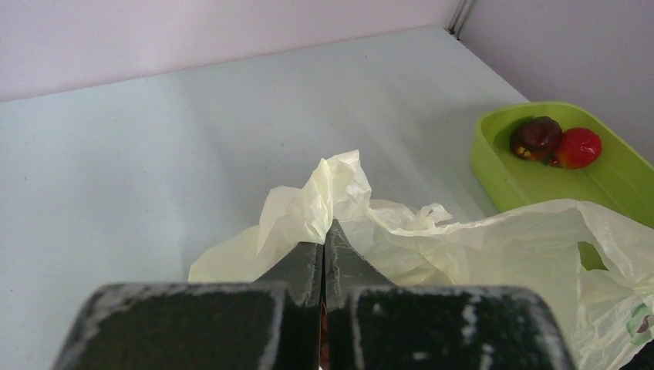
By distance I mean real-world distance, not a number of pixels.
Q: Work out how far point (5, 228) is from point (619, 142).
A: 95.0 cm
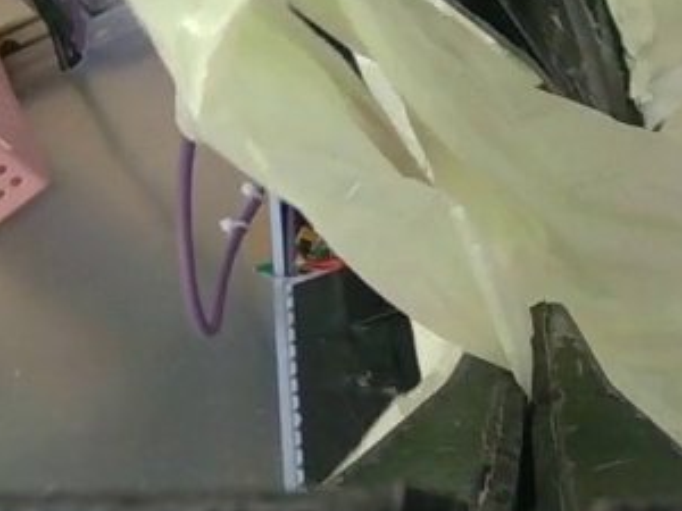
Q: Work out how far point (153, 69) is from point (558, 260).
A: 68.8 cm
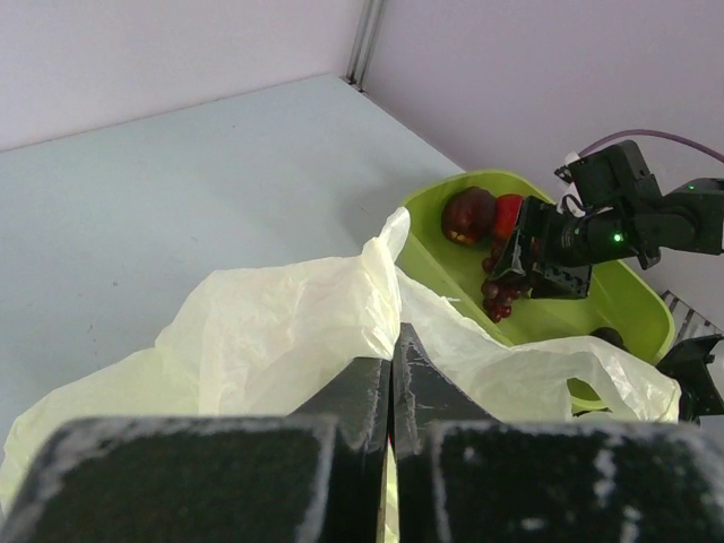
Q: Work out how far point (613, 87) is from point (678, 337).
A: 39.6 cm
